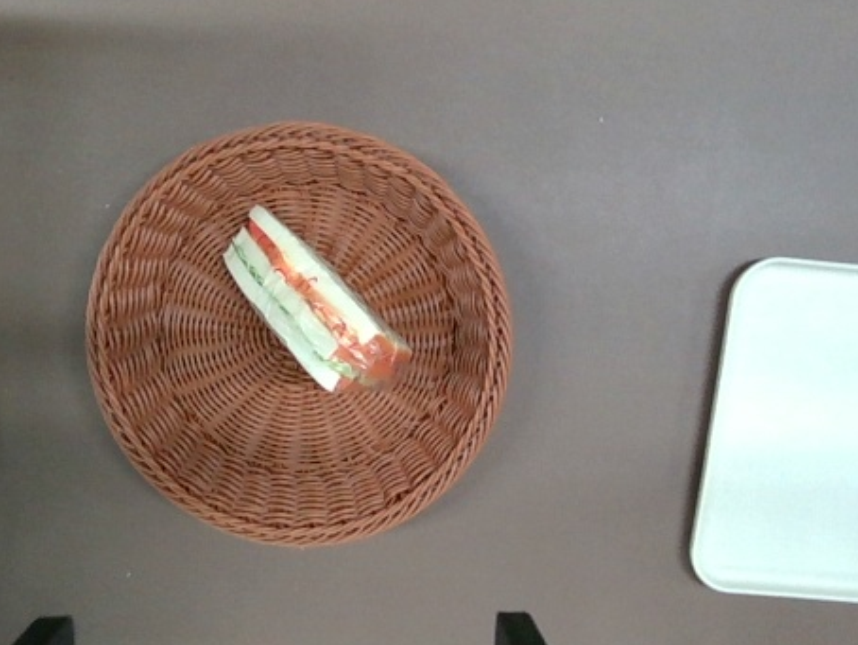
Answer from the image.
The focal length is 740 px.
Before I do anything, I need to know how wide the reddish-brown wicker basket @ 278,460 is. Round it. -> 29 centimetres or so.
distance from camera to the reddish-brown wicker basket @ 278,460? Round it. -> About 56 centimetres.
